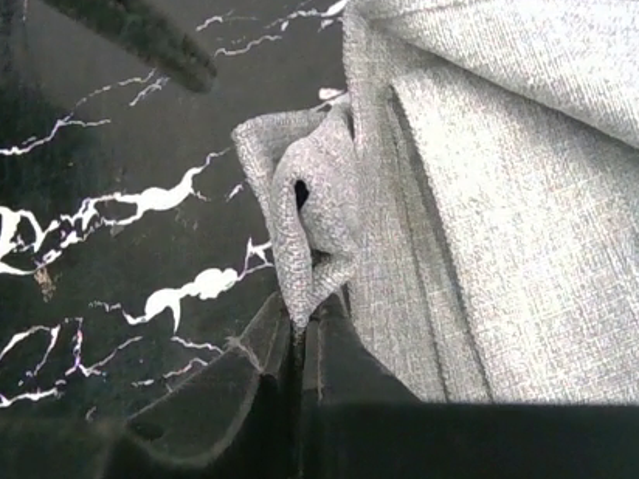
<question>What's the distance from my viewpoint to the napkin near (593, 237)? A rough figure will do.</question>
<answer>around 15 centimetres</answer>
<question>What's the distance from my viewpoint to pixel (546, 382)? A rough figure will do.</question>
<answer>around 14 centimetres</answer>
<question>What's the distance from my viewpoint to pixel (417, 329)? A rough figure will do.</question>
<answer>around 16 centimetres</answer>
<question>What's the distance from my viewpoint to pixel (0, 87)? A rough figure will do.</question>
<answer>around 24 centimetres</answer>
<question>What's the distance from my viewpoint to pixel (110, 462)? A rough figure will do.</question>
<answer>around 4 centimetres</answer>
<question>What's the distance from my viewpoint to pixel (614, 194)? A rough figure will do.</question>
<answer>around 15 centimetres</answer>
